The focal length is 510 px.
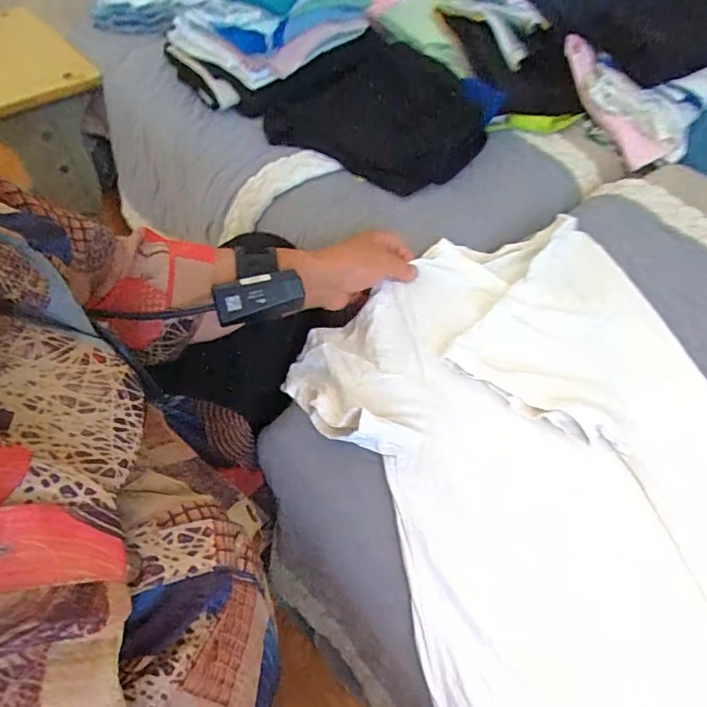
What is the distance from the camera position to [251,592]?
1.001 ft

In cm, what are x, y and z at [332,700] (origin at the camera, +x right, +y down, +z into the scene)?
(-2.7, 44.3, 65.3)

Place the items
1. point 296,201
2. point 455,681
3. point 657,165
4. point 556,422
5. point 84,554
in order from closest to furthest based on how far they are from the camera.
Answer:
point 84,554 → point 455,681 → point 556,422 → point 296,201 → point 657,165

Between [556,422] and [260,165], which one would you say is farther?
[260,165]

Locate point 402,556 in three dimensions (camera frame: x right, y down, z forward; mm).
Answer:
(35, 145, 366)

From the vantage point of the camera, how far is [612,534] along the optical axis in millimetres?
382

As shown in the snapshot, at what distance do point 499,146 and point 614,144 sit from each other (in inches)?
6.92

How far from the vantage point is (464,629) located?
1.137 ft

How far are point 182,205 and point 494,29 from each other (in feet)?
1.714

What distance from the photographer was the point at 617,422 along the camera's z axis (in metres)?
0.419

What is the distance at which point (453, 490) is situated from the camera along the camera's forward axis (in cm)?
38.9

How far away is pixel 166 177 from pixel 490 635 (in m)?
0.752

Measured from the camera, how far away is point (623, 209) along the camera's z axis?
0.600 m

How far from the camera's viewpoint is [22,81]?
2.808 ft

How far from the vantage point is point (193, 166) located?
2.457 feet

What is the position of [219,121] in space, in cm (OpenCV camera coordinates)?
(-18.2, -31.5, 69.6)

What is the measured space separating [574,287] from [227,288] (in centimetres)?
32.7

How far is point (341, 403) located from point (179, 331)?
0.145 metres

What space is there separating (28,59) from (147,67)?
0.802ft

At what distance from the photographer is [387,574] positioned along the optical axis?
14.58 inches

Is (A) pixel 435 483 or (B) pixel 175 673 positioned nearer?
(B) pixel 175 673

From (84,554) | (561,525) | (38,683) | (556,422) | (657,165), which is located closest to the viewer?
(38,683)

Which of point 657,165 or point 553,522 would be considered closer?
point 553,522
